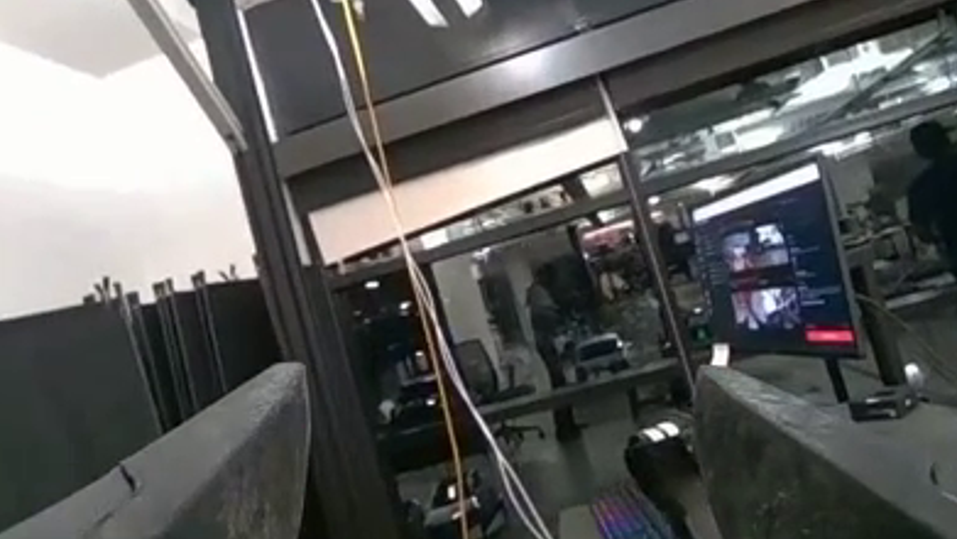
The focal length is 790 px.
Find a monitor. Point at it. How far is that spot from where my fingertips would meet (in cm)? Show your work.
Where the fingertips would meet: at (515, 391), depth ~ 10.9 cm
Monitor: at (774, 265), depth ~ 137.7 cm
Ahead = object depth - fingertip depth = 137.7 - 10.9 = 126.8 cm
Right of the fingertips ~ 57.5 cm
Down from the fingertips ~ -0.2 cm
Straight-line distance = sqrt(ahead**2 + right**2 + down**2) = sqrt(126.8**2 + 57.5**2 + (-0.2)**2) = 139.2 cm
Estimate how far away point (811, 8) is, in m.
3.374
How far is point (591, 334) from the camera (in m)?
3.623
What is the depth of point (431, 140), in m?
3.629
